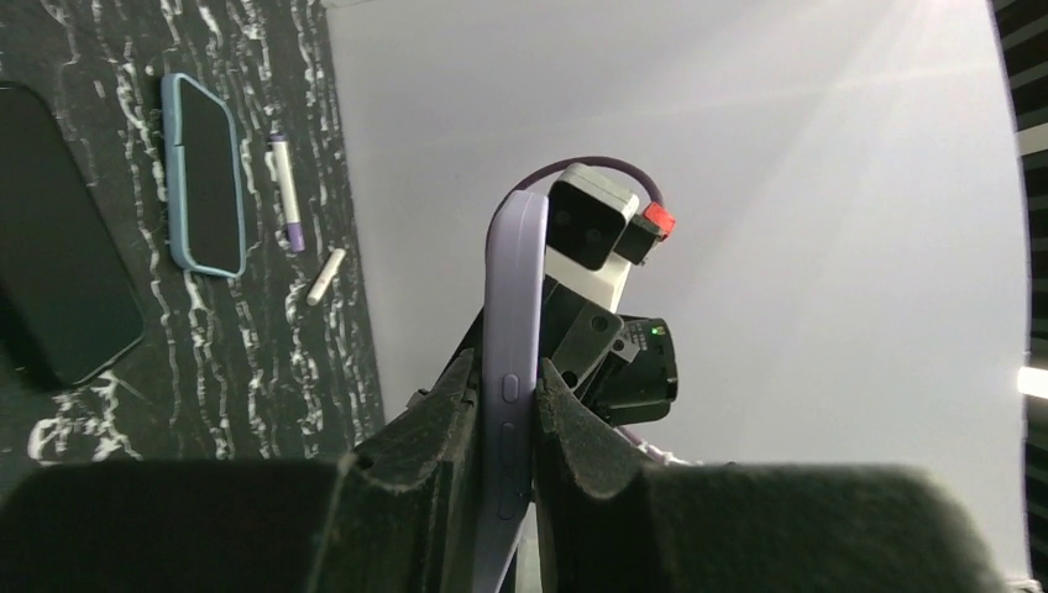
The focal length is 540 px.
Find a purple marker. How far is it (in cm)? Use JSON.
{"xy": [278, 141], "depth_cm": 56.5}
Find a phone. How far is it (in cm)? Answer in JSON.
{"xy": [202, 148], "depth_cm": 41.4}
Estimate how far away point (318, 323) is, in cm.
61.3
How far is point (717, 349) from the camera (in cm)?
80.3
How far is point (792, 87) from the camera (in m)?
0.777
